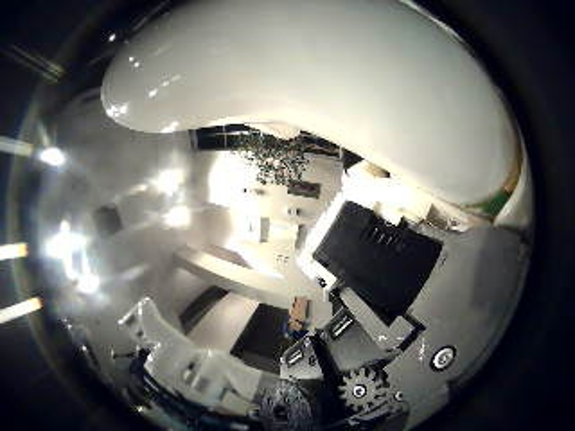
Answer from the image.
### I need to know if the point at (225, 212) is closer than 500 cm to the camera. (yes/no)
yes

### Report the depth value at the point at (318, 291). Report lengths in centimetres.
approx. 257.6 cm

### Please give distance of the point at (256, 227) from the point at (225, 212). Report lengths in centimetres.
approx. 94.1 cm

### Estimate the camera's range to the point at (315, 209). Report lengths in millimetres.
approx. 3057 mm

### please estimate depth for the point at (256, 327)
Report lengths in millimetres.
approx. 3029 mm

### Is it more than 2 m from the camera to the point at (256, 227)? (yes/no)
yes

